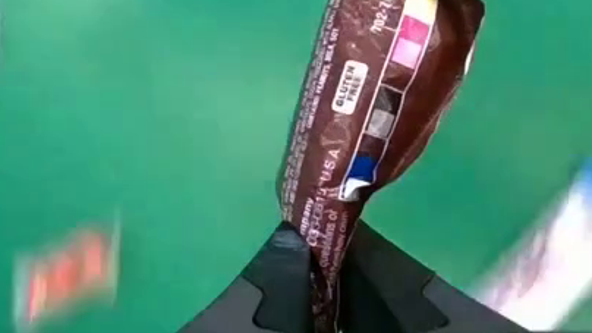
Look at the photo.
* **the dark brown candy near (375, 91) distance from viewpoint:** 0.08 m
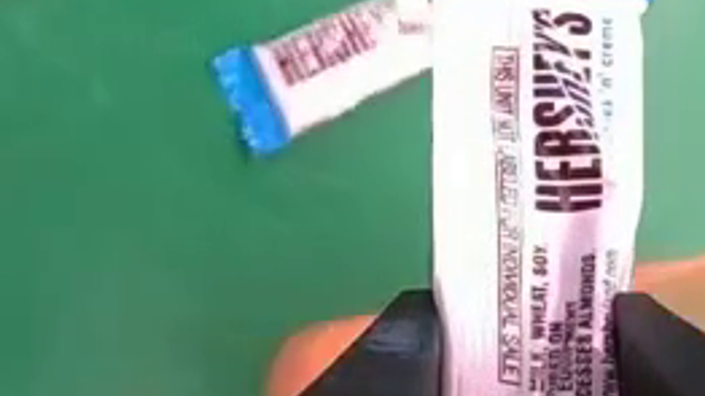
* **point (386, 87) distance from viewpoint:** 0.30 m
